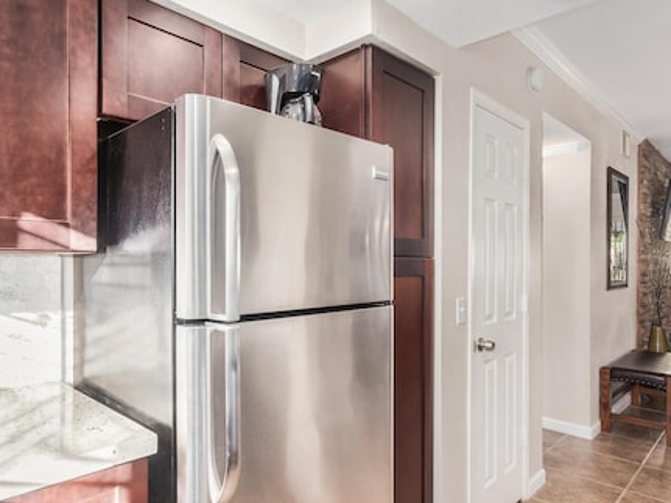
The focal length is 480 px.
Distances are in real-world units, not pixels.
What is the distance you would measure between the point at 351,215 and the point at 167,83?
2.38 ft

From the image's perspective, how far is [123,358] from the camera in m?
1.35

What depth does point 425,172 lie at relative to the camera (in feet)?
6.85

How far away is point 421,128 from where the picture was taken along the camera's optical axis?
2.08 metres

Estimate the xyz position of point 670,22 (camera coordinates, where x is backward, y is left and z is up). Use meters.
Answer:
(-2.80, -1.74, 1.20)

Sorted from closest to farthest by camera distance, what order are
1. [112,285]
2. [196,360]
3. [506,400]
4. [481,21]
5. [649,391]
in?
[196,360] → [112,285] → [481,21] → [506,400] → [649,391]

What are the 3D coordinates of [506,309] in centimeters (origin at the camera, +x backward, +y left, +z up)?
(-271, -90, -31)

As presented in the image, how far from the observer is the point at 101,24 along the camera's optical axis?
4.47 ft

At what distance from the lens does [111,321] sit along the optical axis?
1421 mm

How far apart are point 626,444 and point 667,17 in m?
2.93

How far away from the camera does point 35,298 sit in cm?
159

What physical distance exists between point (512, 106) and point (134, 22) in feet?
6.75

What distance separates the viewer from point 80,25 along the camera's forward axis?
4.25 feet

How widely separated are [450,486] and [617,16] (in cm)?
250

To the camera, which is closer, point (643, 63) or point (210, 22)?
point (210, 22)

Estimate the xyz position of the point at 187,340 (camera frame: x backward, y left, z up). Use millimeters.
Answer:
(-1112, 352, -211)

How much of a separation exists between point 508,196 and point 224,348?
204 centimetres

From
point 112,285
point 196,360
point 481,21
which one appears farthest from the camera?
point 481,21

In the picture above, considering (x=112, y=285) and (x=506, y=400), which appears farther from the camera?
(x=506, y=400)

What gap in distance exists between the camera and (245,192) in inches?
46.4

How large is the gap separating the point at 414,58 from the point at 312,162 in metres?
0.91

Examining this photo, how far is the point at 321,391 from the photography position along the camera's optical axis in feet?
4.49

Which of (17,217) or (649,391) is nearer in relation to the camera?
(17,217)
